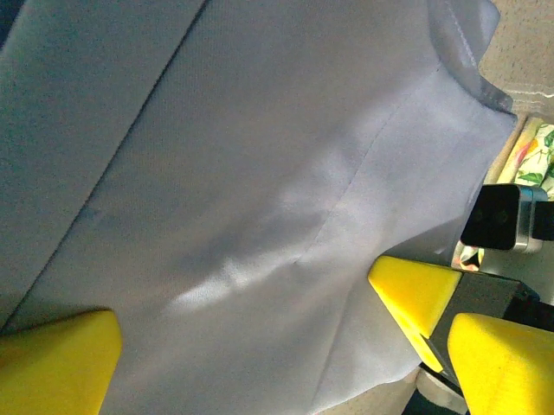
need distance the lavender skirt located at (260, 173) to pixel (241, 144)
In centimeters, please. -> About 1.3 centimetres.
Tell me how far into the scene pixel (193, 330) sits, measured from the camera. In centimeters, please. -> About 11.8 centimetres.
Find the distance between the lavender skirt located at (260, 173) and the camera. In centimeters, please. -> About 11.0 centimetres.
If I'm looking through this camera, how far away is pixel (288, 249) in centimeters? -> About 13.2 centimetres.
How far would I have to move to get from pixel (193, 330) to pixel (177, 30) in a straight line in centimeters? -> About 9.4 centimetres.
